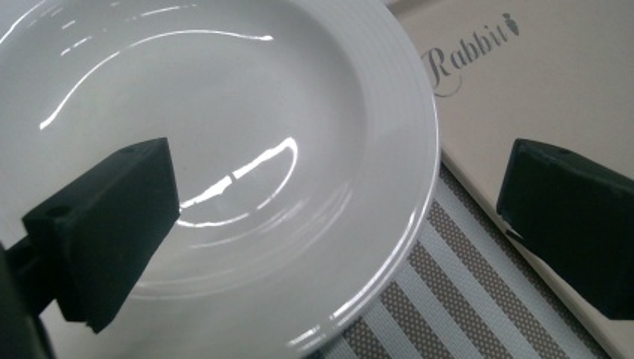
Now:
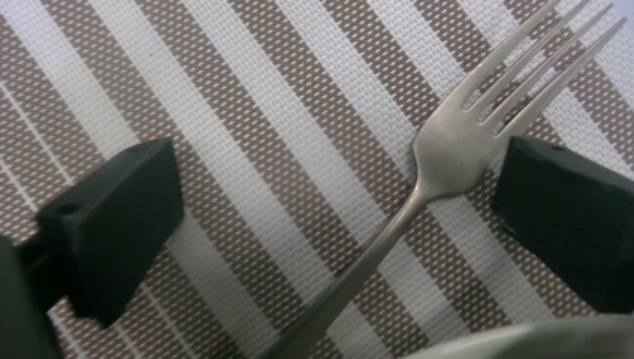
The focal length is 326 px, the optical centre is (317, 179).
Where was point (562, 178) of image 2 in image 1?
on the gripper
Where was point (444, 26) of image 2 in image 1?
out of view
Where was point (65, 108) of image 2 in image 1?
out of view
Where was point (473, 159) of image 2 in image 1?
out of view
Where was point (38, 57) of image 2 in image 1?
out of view
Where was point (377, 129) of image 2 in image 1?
out of view
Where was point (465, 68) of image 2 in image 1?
out of view
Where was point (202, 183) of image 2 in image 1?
out of view
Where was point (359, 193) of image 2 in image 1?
out of view
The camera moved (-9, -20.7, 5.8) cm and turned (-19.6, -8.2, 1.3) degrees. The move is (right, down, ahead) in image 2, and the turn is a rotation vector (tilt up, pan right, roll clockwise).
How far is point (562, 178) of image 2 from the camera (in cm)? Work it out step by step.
In image 1: it moves with the camera, so can't triangulate
Depth by eye ≈ 6.5 cm
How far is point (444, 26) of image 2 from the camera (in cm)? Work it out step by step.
In image 1: out of view, so can't triangulate
Depth by eye ≈ 9.8 cm
